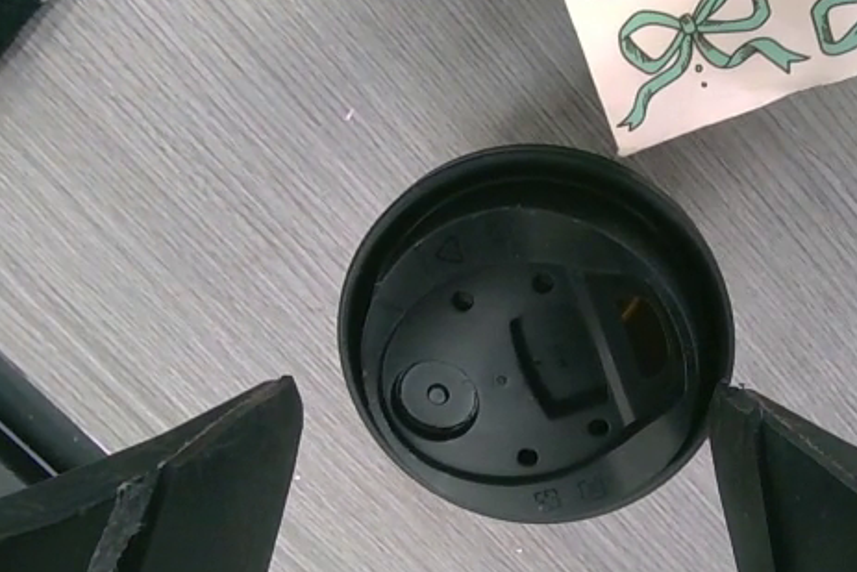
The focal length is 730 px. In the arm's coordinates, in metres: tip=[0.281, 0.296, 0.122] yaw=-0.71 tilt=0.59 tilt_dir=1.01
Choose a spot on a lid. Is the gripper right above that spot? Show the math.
Lid: pixel (537, 317)
Going straight down, the gripper lands at: (512, 387)
Gap right in the image ~ 0.006 m
Gap up in the image ~ 0.017 m
Image right, in the arm's axes = (cos(yaw), sin(yaw)) = (cos(-0.71), sin(-0.71)) = (0.758, -0.652)
Image up, in the arm's axes = (-sin(yaw), cos(yaw)) = (0.652, 0.758)
Move = gap right * image right + gap up * image up = 0.006 * (0.758, -0.652) + 0.017 * (0.652, 0.758) = (0.016, 0.009) m
New position = tip + move = (0.281, 0.296) + (0.016, 0.009) = (0.297, 0.305) m
Length of the move = sqrt(0.016**2 + 0.009**2) = 0.018 m
Lined up (within 0.02 m)? 0.018 < 0.02, so yes
